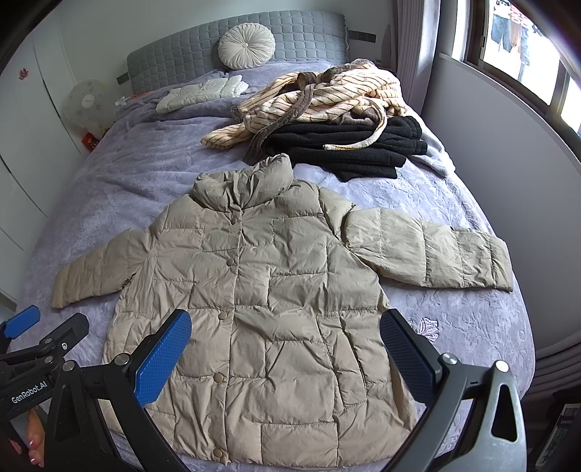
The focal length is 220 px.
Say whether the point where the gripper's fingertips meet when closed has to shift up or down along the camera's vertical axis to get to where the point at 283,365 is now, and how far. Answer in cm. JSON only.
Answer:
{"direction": "down", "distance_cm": 12.9}

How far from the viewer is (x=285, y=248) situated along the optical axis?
396 mm

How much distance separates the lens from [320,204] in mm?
438

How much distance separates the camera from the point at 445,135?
0.996 meters

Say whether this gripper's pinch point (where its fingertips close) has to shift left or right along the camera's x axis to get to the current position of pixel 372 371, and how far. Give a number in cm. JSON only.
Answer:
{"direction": "right", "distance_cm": 12.1}

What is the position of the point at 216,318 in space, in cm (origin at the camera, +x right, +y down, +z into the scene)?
(-11.3, 11.7, 33.6)

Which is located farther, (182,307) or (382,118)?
(382,118)

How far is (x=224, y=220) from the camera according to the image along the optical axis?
1.445 ft

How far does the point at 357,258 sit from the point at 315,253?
2.94 inches

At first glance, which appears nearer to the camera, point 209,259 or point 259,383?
point 259,383

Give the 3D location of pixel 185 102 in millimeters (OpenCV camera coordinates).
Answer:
(-494, -703, 839)

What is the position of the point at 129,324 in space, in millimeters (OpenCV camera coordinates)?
(-300, 149, 331)

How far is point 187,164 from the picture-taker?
64.0 cm

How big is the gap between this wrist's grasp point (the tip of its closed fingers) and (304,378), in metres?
0.200

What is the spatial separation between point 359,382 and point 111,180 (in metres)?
1.019

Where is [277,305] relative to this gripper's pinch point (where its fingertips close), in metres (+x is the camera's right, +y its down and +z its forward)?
(-0.014, 0.057, 0.215)

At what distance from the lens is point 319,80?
519 mm

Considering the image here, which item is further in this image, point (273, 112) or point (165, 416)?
point (273, 112)

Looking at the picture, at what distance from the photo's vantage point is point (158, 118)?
3.021ft

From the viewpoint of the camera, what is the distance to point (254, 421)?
0.737 ft

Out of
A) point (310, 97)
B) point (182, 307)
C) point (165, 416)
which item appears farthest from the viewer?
point (310, 97)

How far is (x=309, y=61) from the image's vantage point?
112.2 centimetres

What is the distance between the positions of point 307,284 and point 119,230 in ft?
1.805

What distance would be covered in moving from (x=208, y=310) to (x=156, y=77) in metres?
1.747

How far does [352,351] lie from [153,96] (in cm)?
161.3

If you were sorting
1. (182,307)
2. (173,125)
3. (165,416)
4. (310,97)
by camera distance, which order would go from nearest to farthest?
(165,416)
(182,307)
(310,97)
(173,125)

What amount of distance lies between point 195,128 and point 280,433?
1035mm
